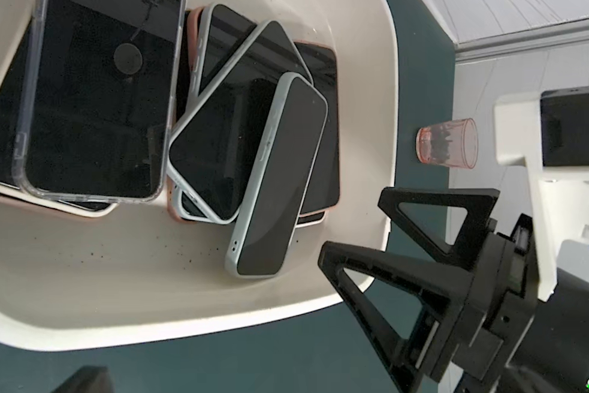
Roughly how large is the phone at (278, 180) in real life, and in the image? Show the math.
Physical size ≈ 15.8 cm
Endpoints: (249, 277), (309, 81)
Apparent size = √((309 − 249)² + (277 − 81)²) = 205 px
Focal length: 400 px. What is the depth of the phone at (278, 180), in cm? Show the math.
Depth = focal length × physical size ÷ apparent size = 400 × 15.8 ÷ 205 = 30.8 cm
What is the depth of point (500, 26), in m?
0.743
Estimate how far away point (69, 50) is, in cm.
20.9
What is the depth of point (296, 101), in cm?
33.5
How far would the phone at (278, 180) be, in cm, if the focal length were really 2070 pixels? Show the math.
Depth = focal length × physical size ÷ apparent size = 2070 × 15.8 ÷ 205 = 159.5 cm
